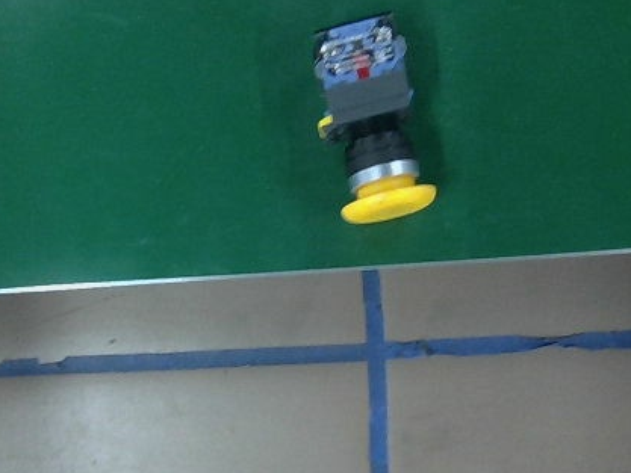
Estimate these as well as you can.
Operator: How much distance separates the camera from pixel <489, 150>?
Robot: 309 mm.
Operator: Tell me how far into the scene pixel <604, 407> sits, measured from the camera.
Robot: 374 mm.
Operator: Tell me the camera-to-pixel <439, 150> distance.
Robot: 310 mm.
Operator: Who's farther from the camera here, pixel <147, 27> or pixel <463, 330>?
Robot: Pixel <463, 330>.
